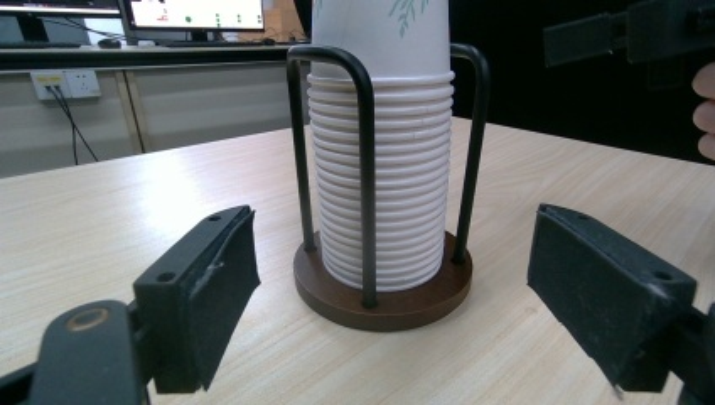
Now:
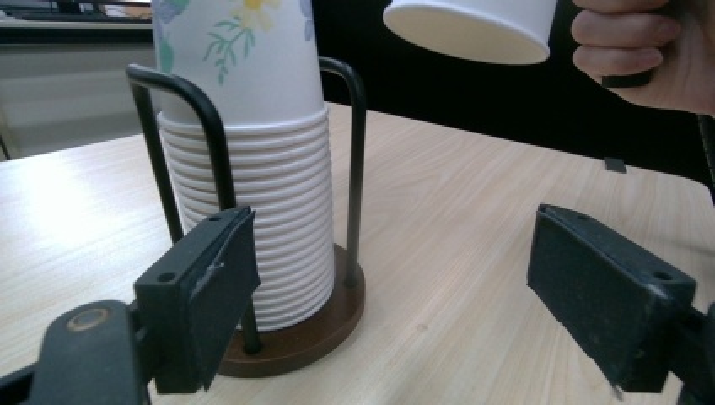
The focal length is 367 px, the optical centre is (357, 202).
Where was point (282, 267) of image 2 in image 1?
[403, 230]
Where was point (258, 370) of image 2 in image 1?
[374, 324]
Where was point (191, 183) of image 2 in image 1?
[330, 145]
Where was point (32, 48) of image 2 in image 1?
[170, 69]
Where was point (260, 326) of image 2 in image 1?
[378, 286]
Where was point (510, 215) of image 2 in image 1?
[625, 218]
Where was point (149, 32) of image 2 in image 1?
[259, 54]
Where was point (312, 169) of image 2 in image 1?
[438, 140]
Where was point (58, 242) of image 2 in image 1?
[200, 211]
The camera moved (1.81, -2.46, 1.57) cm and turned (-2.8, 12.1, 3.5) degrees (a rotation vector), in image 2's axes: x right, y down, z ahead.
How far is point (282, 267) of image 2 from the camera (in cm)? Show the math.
In image 1: (403, 230)
Lens distortion: small
With the camera's turn undone = (403, 230) rotated by (2.8, -12.1, -3.5) degrees = (326, 211)
Shift in y = 211 - 267 = -56 px
Pixels from centre = 211 - 202 = 9 px
Depth = (focal length × move down - pixels from centre × move ahead) / shift = (367 × (-2.46) - 9 × 1.57) / (-56) = (-902.82 - 14.13) / (-56) = -916.95 / (-56) = 16.4 cm
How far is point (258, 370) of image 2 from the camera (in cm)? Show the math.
In image 1: (374, 324)
Lens distortion: small
With the camera's turn undone = (374, 324) rotated by (2.8, -12.1, -3.5) degrees = (303, 307)
Shift in y = 307 - 370 = -63 px
Pixels from centre = 307 - 202 = 105 px
Depth = (focal length × move down - pixels from centre × move ahead) / shift = (367 × (-2.46) - 105 × 1.57) / (-63) = (-902.82 - 164.85) / (-63) = -1067.67 / (-63) = 16.9 cm
